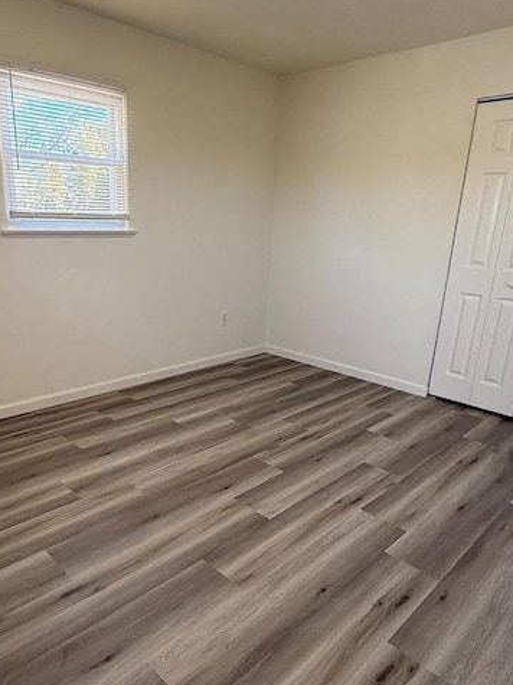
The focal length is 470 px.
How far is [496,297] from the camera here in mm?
3575

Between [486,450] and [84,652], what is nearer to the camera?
[84,652]

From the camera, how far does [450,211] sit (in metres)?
3.72

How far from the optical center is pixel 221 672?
1383mm

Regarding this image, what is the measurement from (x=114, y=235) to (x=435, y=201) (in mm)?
2405

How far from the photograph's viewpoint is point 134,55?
3367 mm

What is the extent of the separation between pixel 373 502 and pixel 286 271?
9.28 feet

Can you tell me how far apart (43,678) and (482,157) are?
3.86 metres

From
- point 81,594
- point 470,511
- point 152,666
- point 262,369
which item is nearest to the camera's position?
point 152,666

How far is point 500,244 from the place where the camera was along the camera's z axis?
11.6 ft

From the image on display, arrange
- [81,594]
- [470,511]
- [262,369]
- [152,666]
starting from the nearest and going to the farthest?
1. [152,666]
2. [81,594]
3. [470,511]
4. [262,369]

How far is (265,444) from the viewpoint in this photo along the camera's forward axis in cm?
290

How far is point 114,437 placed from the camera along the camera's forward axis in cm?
287

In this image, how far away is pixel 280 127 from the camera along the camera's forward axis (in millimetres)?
4606

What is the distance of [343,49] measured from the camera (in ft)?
12.3

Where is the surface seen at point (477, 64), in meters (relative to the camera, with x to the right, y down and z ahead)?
(1.45, -1.83, 3.46)

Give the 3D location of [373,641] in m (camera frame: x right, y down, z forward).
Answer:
(0.39, 1.01, 1.56)

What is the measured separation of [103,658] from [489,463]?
2367mm

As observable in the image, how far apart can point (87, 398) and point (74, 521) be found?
1.57m

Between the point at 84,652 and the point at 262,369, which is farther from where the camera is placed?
the point at 262,369

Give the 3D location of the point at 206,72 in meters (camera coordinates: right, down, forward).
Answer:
(-0.42, -2.10, 3.89)

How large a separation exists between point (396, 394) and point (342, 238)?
4.71ft

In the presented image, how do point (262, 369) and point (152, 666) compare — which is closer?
point (152, 666)
